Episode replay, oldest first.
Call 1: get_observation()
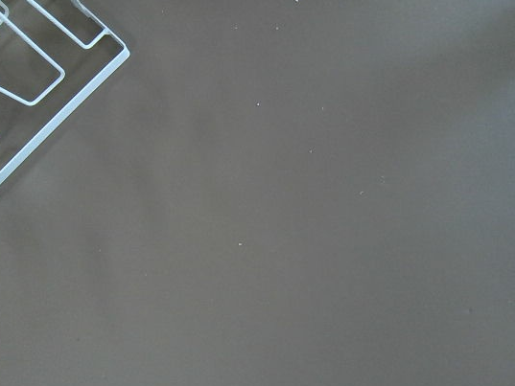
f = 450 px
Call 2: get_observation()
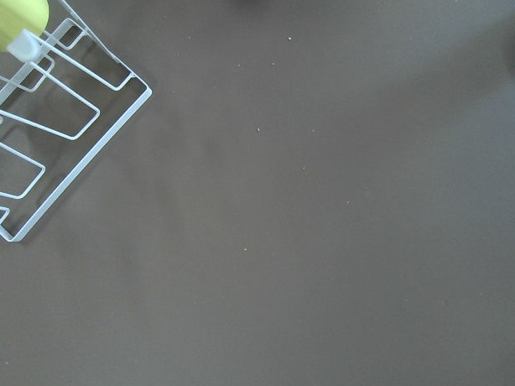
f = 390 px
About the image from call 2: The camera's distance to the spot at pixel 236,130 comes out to 437 mm.
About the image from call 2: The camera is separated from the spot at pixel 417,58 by 438 mm.
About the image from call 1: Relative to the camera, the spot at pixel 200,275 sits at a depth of 401 mm.
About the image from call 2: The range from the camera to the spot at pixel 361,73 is 439 mm.
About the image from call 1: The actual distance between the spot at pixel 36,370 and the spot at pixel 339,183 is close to 322 mm.
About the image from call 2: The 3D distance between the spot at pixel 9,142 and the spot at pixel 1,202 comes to 69 mm.
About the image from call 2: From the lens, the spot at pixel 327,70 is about 440 mm away.
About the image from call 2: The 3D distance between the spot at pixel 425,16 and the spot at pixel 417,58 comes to 50 mm.
